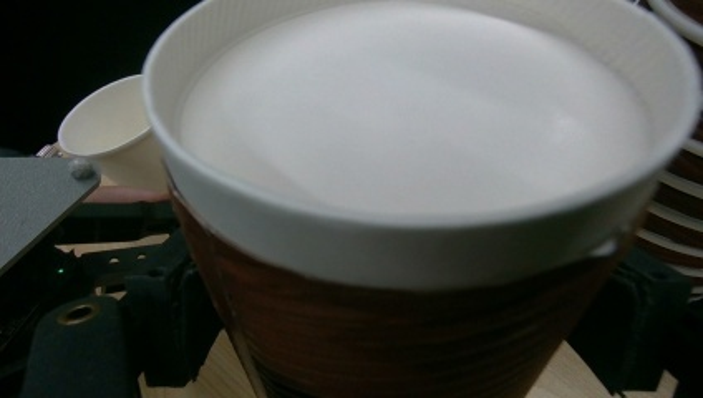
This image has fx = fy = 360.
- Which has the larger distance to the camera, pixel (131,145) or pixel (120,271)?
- Pixel (131,145) is further away.
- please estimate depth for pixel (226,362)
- The depth is 211 mm.
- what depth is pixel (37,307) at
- 130 mm from the camera.
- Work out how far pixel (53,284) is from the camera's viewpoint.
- Somewhere near 137 mm.
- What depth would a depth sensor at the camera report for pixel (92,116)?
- 238 mm.
